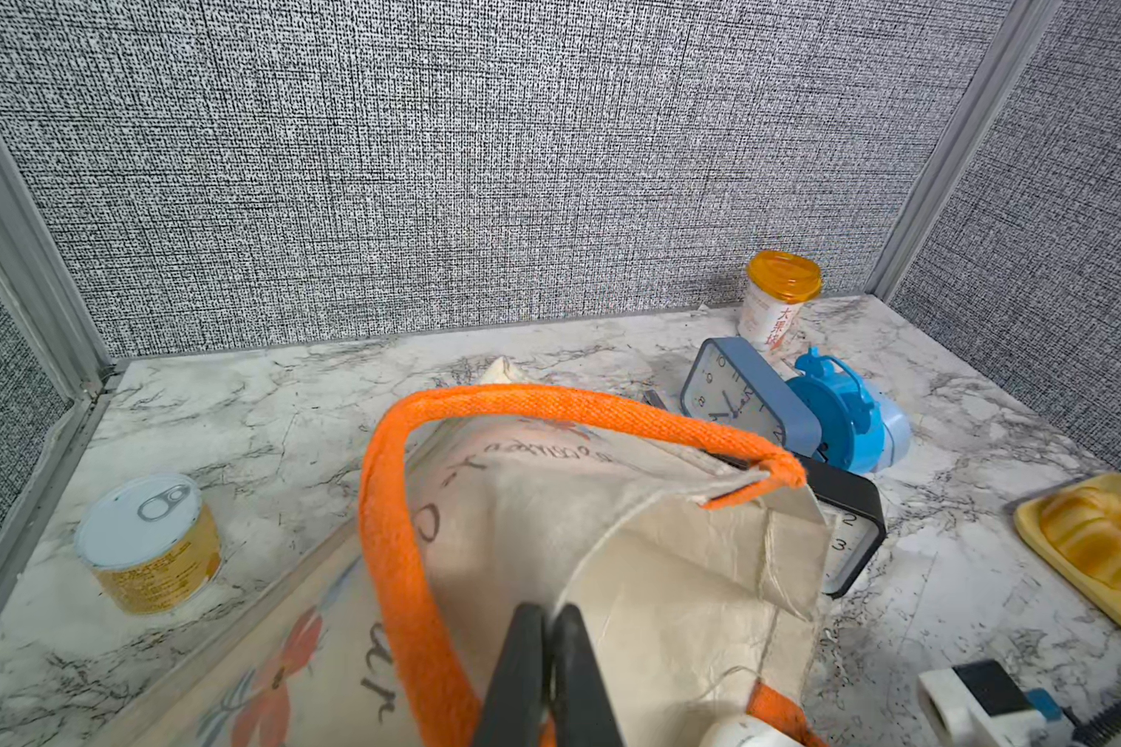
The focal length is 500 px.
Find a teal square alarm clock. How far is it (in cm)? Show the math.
Location: (736, 391)
Edges: (691, 368), (811, 410)
Size in pixels = √((811 - 691)² + (410 - 368)²) = 127 px
Physical size ≈ 12.6 cm
Distance = focal length · physical size / size in pixels = 500 · 12.6 / 127 = 49.6 cm
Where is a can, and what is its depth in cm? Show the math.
Location: (145, 539)
Edges: (117, 489), (188, 596)
Size in pixels = √((188 - 117)² + (596 - 489)²) = 128 px
Physical size ≈ 9.0 cm
Distance = focal length · physical size / size in pixels = 500 · 9.0 / 128 = 35.2 cm
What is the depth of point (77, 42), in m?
0.425
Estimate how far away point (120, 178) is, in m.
0.487
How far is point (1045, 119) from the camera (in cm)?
66.5
